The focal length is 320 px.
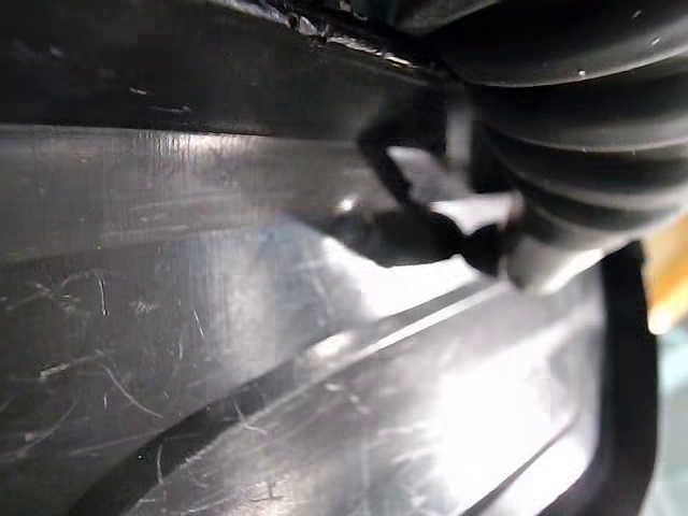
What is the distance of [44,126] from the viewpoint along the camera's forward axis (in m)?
0.053

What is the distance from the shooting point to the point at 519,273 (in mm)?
84

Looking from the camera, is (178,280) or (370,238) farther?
(370,238)

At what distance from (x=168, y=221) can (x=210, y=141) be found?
0.019 metres

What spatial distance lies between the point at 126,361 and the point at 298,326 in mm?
35

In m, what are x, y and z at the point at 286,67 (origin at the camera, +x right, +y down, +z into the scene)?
(-0.014, -0.041, 0.067)

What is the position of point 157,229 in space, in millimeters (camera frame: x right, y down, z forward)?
(-39, -8, 64)

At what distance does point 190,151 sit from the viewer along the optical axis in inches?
2.60

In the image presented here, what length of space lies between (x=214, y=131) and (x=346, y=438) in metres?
0.085

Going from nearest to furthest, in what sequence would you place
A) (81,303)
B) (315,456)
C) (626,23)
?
(626,23), (81,303), (315,456)

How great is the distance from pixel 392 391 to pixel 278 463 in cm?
3.7

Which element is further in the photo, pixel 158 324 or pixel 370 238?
pixel 370 238

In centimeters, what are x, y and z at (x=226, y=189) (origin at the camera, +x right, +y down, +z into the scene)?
(-2.8, -1.7, 7.2)

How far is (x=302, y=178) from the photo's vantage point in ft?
0.271

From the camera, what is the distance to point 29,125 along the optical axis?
0.052 metres

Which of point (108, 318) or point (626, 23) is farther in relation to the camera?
point (108, 318)

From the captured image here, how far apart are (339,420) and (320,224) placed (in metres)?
0.054

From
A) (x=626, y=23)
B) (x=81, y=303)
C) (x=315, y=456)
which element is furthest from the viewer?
(x=315, y=456)

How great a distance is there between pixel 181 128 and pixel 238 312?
4.0 cm

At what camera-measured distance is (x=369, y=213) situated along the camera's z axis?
0.095 m

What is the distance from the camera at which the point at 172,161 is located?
2.51 inches

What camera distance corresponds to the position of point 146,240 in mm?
64

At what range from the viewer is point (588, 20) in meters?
0.040
